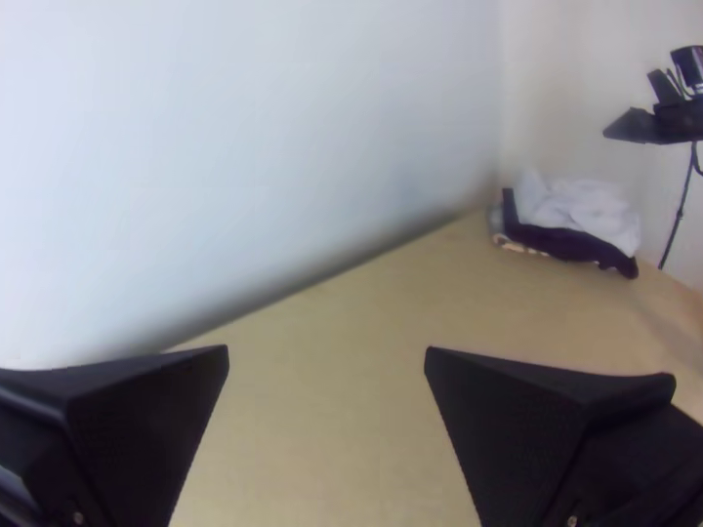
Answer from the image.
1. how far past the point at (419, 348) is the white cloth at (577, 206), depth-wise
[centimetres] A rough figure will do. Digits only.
12
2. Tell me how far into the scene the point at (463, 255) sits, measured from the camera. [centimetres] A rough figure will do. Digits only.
60
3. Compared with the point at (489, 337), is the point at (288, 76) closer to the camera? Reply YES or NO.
NO.
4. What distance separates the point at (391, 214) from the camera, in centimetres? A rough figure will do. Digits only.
87
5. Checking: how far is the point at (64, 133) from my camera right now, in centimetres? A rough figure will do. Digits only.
35
